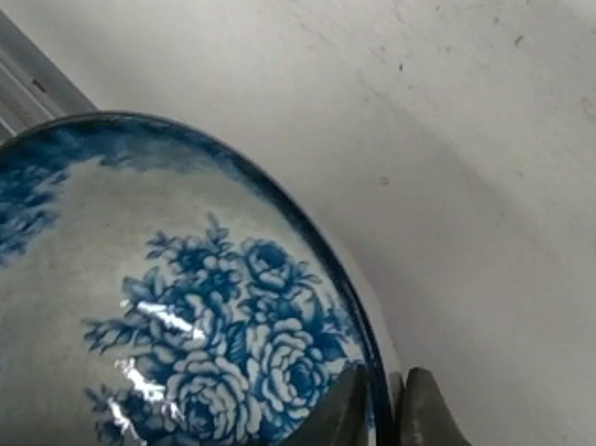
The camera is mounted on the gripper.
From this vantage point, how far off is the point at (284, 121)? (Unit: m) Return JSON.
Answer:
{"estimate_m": 0.282}
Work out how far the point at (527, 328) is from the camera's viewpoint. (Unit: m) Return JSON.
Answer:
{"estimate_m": 0.234}
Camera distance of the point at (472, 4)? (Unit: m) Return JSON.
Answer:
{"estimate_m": 0.227}
